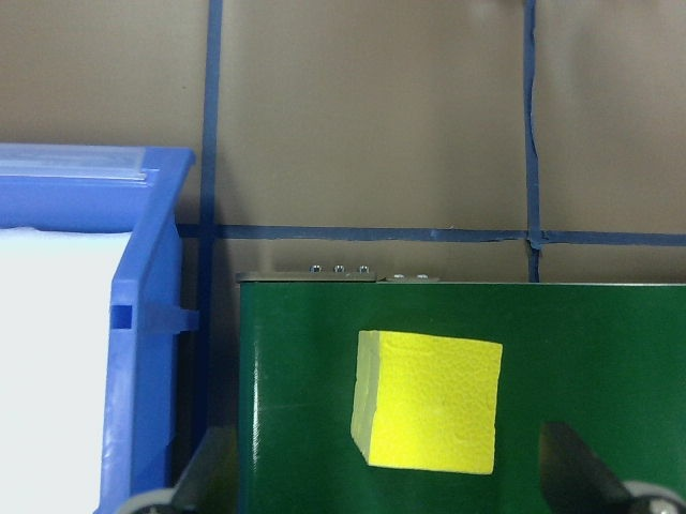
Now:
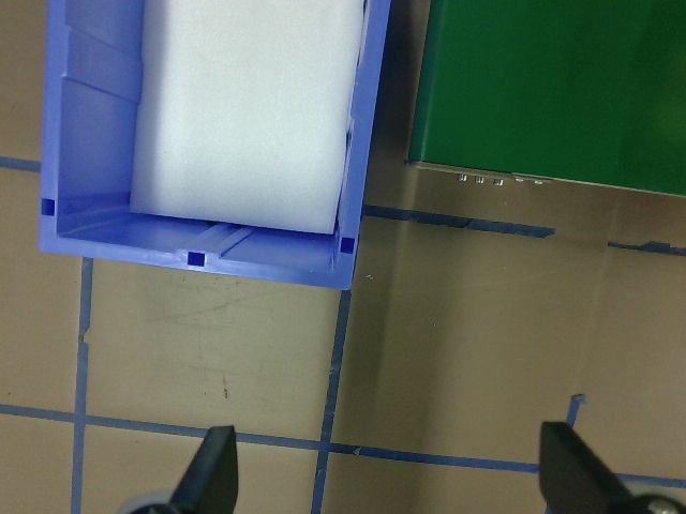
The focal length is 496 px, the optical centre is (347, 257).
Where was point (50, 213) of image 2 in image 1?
out of view
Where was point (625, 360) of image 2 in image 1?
out of view
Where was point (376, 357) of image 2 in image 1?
out of view
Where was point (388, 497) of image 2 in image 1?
out of view
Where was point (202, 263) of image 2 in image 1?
out of view
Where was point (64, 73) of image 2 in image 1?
out of view
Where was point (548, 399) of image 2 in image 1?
out of view
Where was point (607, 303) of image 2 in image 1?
out of view
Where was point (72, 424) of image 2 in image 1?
out of view
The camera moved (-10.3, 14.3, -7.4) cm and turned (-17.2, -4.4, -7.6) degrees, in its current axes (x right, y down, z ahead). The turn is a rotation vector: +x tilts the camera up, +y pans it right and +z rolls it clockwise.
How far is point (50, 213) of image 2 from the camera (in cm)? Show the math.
In image 1: out of view, so can't triangulate
Depth ≈ 31.8 cm
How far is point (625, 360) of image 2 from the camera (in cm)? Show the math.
In image 1: out of view, so can't triangulate
Depth ≈ 48.5 cm
